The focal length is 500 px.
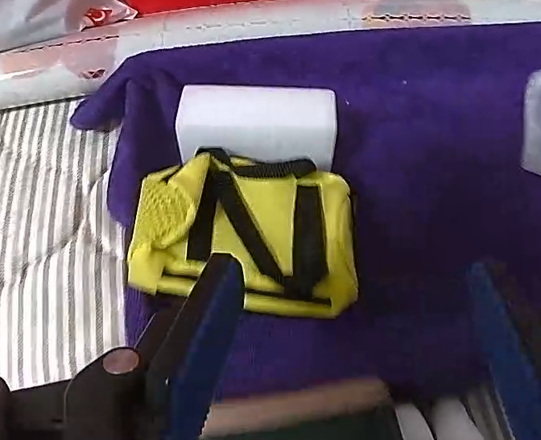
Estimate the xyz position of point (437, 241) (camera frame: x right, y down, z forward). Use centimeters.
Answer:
(9.0, 1.3, 26.0)

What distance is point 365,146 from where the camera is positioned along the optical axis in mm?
294

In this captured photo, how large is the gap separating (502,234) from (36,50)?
1.030 ft

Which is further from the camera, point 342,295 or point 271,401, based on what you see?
point 342,295

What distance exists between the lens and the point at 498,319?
0.093 m

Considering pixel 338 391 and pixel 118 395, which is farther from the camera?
pixel 338 391

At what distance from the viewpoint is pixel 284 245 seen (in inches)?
9.16

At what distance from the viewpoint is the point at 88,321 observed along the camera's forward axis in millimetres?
247

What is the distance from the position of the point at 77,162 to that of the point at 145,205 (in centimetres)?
10.2

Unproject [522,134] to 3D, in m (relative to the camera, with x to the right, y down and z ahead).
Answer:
(0.167, -0.053, 0.295)

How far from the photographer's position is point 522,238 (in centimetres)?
25.8

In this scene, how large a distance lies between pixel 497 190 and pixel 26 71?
1.013 feet

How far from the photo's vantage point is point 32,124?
308mm

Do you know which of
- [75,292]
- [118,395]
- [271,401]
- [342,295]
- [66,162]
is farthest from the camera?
[66,162]

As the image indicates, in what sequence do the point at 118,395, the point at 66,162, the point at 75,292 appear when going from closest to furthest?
the point at 118,395 < the point at 75,292 < the point at 66,162

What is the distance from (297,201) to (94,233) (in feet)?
0.392

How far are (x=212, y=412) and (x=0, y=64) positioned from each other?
0.850ft

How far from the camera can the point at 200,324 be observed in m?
0.096

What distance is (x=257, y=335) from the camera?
0.218m

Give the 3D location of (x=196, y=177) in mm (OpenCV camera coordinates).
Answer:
(-34, -19, 227)

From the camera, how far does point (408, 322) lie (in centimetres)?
23.0

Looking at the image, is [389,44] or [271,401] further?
[389,44]

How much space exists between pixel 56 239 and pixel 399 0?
27.7 cm
